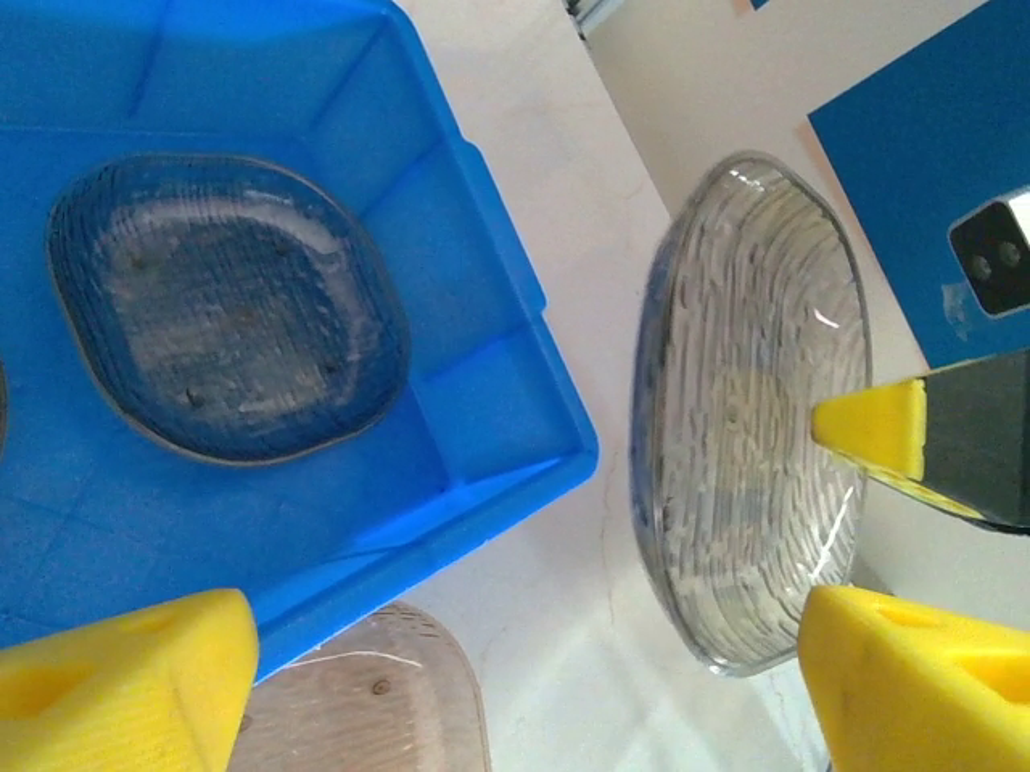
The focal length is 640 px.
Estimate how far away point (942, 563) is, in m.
0.642
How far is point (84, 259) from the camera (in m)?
0.240
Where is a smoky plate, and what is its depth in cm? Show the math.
Pixel: (227, 307)
Edge pixels: (171, 154), (292, 457)
Size in the image = sqrt((292 - 171)^2 + (457 - 154)^2) = 326 px
Physical size ≈ 14.0 cm
Depth = focal length * physical size / size in the image = 640 * 14.0 / 326 = 27.5 cm
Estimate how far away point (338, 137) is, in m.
0.328
